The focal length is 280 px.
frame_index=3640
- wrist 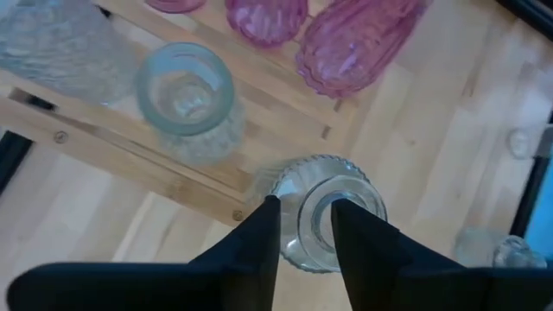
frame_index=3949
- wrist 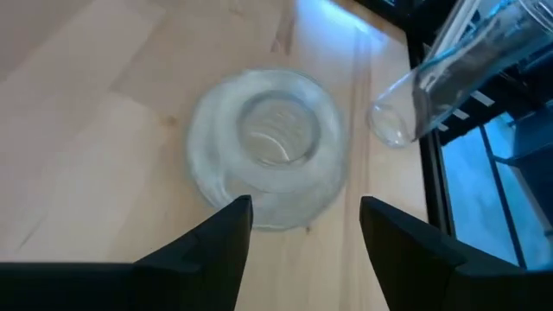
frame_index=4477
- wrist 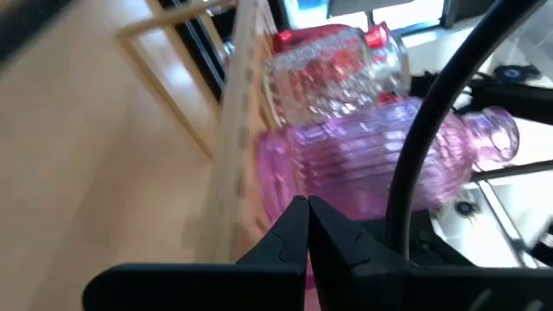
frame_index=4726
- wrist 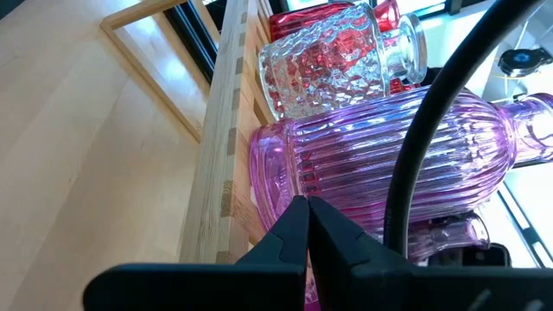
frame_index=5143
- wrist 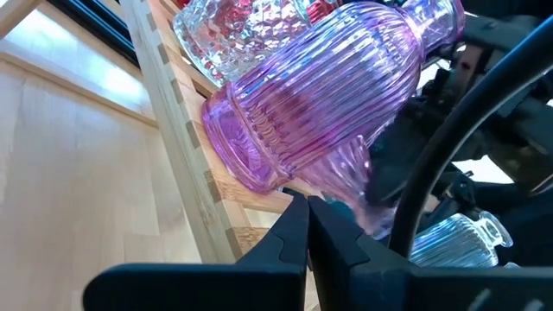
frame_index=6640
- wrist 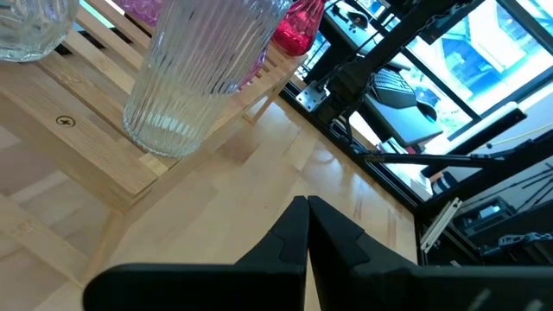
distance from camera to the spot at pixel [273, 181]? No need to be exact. 49 cm.
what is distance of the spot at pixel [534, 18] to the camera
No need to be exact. 270 cm.
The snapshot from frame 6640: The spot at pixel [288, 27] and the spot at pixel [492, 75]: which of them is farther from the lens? The spot at pixel [492, 75].
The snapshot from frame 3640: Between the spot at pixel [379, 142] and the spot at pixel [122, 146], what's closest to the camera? The spot at pixel [122, 146].
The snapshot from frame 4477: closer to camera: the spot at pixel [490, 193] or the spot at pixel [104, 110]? The spot at pixel [104, 110].
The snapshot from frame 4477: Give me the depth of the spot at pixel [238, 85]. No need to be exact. 17 cm.
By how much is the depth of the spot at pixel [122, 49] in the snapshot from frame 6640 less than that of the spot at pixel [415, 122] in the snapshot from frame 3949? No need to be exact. 7 cm.
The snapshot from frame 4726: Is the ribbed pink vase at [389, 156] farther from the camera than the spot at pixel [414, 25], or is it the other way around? The spot at pixel [414, 25].
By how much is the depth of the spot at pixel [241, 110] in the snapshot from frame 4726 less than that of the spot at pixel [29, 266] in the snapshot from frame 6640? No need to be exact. 10 cm.
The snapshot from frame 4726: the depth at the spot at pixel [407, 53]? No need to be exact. 18 cm.
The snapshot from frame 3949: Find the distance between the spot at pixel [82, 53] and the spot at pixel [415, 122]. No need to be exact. 29 cm.
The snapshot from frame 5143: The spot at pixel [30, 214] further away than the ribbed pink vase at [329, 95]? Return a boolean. True
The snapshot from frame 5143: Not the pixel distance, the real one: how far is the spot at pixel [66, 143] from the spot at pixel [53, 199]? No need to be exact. 6 cm.
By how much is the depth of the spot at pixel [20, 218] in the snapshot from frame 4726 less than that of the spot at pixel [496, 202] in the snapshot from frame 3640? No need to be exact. 30 cm.
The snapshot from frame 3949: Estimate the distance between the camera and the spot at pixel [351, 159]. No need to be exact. 25 cm.
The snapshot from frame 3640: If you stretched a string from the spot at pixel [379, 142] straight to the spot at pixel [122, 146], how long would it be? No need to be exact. 36 cm.
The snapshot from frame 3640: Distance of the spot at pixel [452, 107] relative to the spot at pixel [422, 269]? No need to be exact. 50 cm.
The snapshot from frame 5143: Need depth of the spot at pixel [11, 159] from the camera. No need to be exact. 22 cm.
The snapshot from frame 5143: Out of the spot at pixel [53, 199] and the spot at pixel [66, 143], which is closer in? The spot at pixel [53, 199].
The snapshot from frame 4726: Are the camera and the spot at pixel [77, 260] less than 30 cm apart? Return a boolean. True
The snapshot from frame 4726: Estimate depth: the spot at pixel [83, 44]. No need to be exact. 26 cm.
